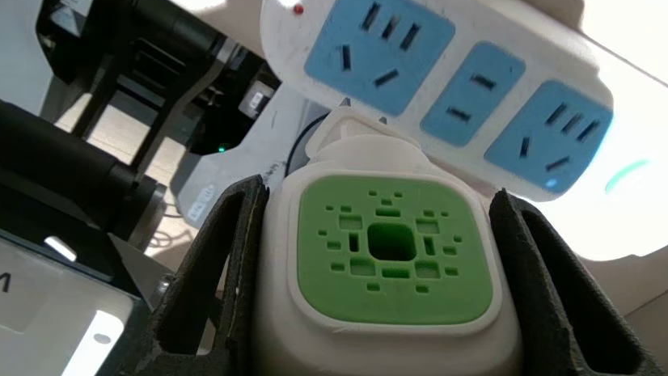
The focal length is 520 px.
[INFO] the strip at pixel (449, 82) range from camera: 169 mm
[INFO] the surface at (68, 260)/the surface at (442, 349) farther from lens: the surface at (68, 260)
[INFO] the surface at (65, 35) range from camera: 793 mm
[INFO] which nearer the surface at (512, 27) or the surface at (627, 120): the surface at (512, 27)
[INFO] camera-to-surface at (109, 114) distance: 829 mm
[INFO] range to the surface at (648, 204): 212 mm
